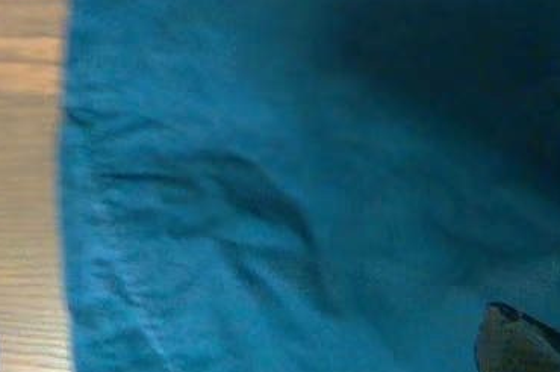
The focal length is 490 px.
For the jaws to reach the navy garment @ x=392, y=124, they need to travel 6.9 centimetres to the right, 0.0 centimetres up and 13.1 centimetres forward.
